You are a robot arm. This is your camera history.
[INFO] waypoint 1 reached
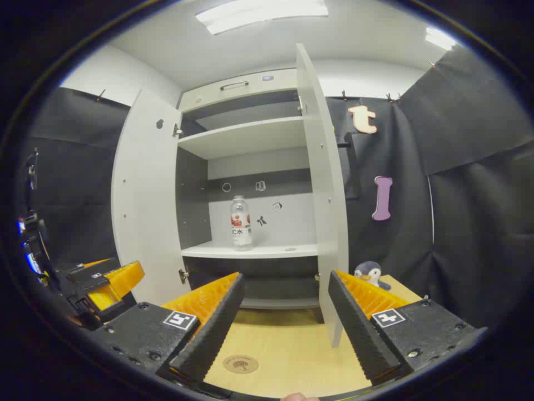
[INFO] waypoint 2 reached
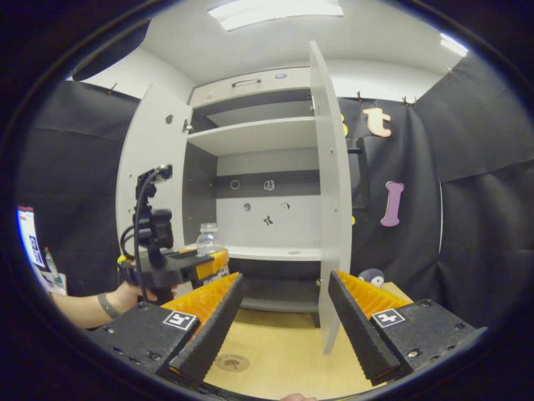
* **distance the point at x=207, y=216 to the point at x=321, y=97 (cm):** 66.6
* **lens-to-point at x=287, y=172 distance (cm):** 76.6
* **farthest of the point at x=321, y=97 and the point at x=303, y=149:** point at x=303, y=149
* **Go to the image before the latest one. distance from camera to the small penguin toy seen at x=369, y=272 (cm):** 55.7
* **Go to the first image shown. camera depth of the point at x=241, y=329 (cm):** 47.2
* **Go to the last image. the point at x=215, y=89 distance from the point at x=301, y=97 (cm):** 33.2
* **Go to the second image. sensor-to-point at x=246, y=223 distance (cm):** 80.7
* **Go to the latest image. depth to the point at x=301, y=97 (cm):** 53.8
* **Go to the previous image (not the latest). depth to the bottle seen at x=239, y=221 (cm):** 57.9
